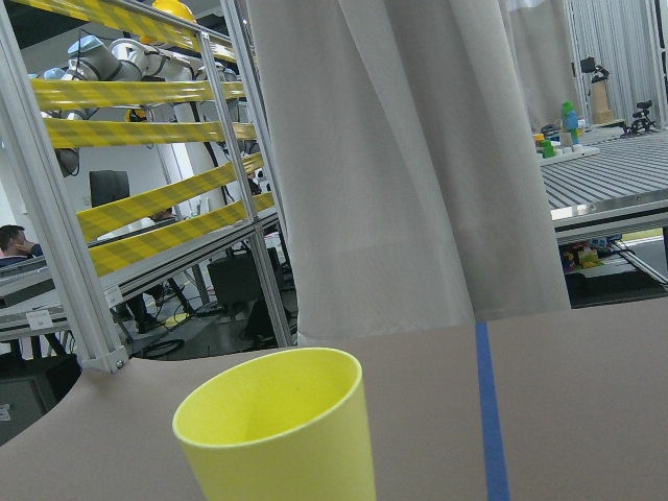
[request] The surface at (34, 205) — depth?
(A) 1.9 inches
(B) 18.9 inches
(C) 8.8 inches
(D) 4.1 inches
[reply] B
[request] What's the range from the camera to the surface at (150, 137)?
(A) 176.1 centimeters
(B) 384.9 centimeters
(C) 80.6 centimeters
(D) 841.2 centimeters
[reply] A
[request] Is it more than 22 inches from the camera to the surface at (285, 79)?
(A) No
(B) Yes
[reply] B
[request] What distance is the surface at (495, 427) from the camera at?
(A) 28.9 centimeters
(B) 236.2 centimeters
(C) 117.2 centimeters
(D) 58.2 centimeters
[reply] A
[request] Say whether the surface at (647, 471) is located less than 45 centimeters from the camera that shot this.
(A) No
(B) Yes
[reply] B
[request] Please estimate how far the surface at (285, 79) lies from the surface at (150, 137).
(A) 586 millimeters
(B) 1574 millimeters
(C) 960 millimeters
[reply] C
